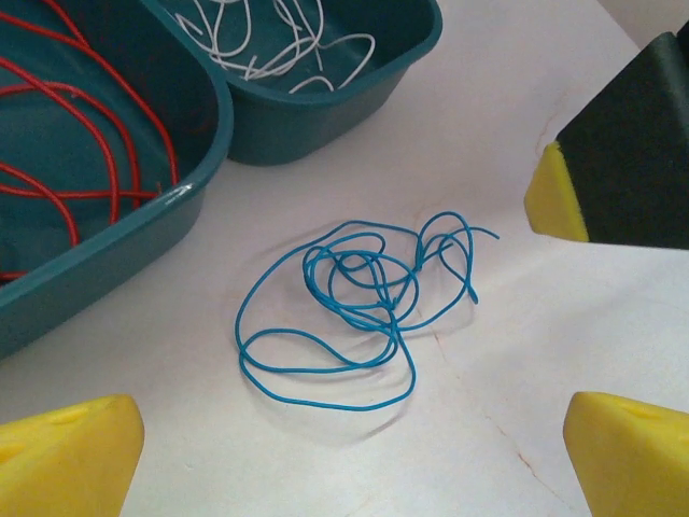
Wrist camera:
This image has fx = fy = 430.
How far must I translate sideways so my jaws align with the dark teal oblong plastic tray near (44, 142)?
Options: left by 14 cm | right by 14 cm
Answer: left by 14 cm
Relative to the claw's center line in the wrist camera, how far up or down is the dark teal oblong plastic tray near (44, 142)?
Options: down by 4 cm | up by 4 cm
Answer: up by 4 cm
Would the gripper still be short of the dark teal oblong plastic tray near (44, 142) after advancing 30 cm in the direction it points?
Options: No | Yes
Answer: No
